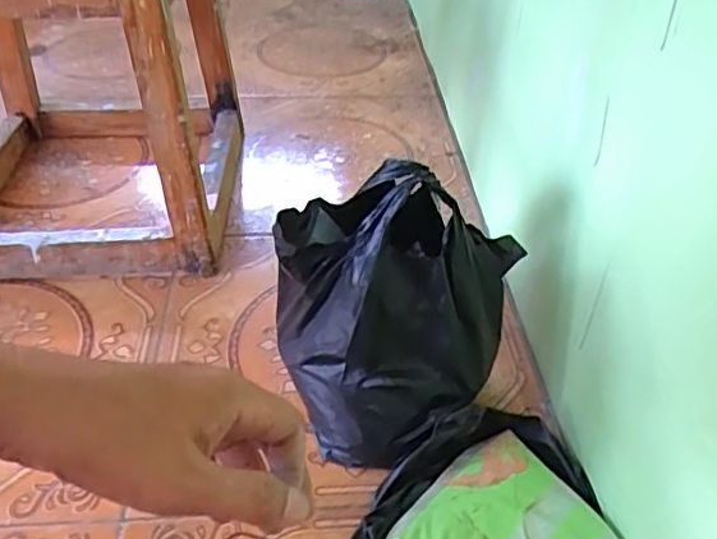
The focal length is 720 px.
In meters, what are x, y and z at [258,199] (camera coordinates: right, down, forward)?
(-0.152, -0.107, 1.103)

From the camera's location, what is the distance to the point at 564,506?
56.8 cm

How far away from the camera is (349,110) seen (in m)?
1.21

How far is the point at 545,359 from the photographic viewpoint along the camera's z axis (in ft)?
2.55

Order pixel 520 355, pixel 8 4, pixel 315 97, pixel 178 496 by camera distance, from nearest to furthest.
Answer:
pixel 178 496
pixel 8 4
pixel 520 355
pixel 315 97

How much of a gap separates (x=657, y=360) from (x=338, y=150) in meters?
0.69

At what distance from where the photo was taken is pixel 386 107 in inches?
48.60

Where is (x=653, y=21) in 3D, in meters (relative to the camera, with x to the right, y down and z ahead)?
(0.212, -0.179, 0.511)

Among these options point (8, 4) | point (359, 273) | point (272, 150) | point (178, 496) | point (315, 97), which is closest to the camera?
point (178, 496)

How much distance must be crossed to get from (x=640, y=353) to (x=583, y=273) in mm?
107

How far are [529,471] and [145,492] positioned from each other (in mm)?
404

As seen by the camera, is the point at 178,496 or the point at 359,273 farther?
the point at 359,273

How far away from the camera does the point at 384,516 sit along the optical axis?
1.921 ft

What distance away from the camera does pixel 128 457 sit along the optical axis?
0.928ft

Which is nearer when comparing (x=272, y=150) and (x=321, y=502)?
(x=321, y=502)

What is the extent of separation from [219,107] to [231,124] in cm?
3.3

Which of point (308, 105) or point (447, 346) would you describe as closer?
point (447, 346)

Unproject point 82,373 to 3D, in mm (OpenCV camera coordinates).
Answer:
(-110, 41, 291)

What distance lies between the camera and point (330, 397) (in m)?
0.66

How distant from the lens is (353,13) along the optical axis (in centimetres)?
160.5

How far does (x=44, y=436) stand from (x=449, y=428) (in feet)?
1.35

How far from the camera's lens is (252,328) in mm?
828

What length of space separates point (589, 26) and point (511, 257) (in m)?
0.23
